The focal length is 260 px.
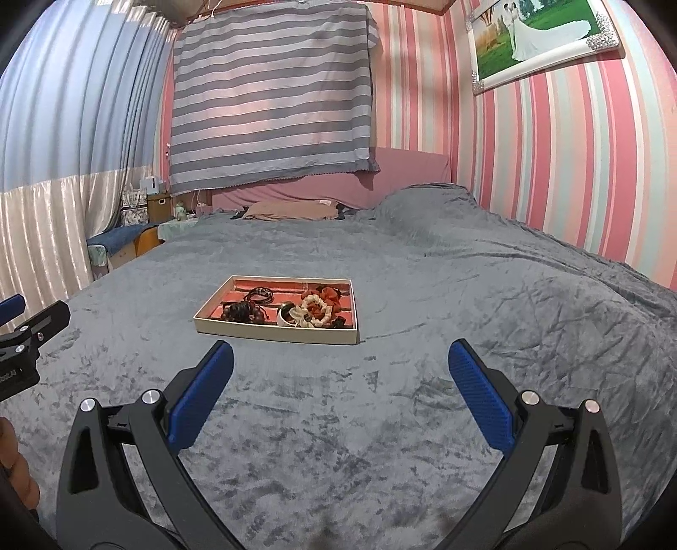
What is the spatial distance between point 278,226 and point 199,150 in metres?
1.135

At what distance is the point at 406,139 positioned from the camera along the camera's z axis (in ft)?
6.525

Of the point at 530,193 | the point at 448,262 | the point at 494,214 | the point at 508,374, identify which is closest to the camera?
the point at 508,374

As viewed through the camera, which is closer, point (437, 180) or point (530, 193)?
point (530, 193)

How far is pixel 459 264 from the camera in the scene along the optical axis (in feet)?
2.426

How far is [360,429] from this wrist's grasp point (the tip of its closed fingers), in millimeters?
242

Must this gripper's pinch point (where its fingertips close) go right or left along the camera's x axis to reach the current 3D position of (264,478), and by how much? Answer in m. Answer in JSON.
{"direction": "left", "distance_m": 0.084}

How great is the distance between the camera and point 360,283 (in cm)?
75.9

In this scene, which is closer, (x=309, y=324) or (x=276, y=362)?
(x=276, y=362)

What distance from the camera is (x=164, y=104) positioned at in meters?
1.708

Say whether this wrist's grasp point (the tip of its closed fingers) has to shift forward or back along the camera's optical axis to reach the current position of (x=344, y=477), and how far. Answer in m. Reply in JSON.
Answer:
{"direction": "forward", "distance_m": 0.098}

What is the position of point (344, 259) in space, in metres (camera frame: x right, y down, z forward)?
(0.023, -0.034, 0.952)

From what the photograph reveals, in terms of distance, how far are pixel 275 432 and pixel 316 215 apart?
1.612 metres

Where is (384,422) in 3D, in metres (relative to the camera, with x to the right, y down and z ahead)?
(0.063, 0.206, 0.306)

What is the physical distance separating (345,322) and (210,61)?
240.8 cm

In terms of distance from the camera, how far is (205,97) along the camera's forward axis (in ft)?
5.341

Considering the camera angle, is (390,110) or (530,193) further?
(390,110)

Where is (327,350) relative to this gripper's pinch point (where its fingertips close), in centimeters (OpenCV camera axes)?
(-2.1, 11.1, 33.0)

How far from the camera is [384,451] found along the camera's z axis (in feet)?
0.860

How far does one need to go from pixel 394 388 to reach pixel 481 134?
184.7 cm

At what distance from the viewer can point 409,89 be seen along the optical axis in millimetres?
1821

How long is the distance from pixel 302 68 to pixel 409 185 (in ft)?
4.267

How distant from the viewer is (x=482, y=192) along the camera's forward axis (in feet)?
5.137

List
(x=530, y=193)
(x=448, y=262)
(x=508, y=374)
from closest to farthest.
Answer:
(x=508, y=374) < (x=448, y=262) < (x=530, y=193)

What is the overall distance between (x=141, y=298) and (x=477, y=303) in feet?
2.875

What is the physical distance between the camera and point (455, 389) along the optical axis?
1.157 ft

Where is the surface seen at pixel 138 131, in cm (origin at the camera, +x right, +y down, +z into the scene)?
(-182.0, -125.4, 160.8)
